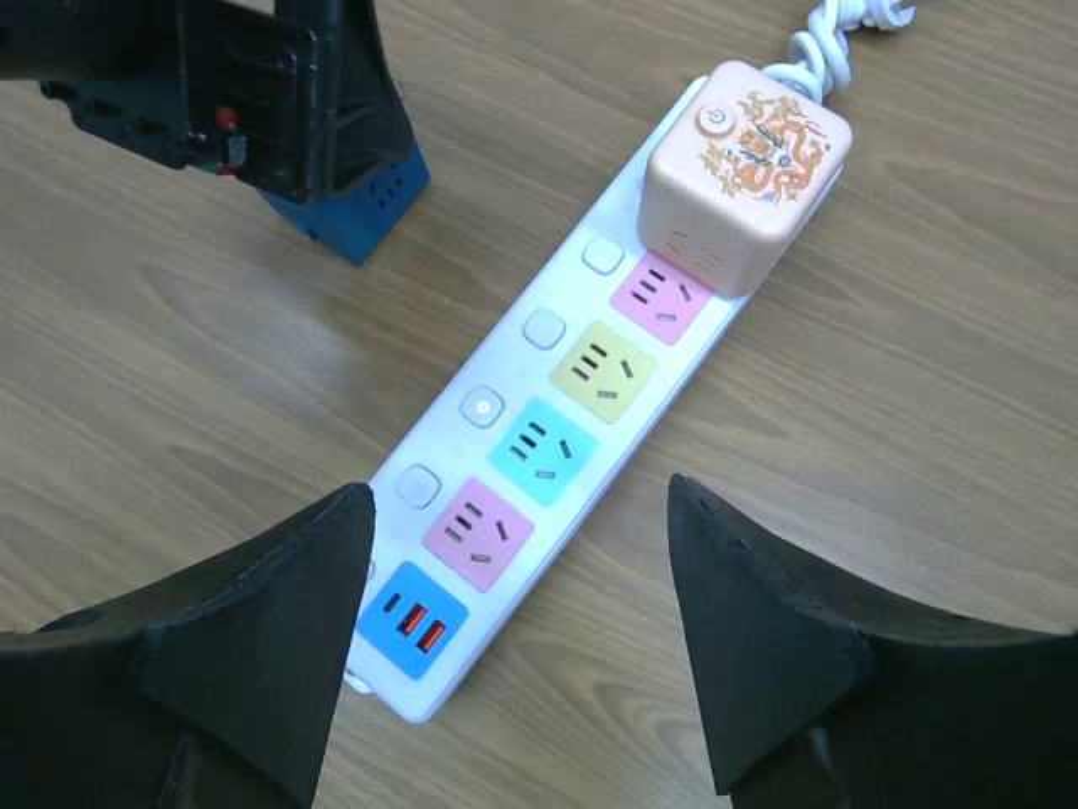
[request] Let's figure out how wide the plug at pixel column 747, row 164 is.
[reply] about 5.7 cm
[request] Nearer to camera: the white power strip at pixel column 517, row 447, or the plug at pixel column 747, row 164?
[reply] the plug
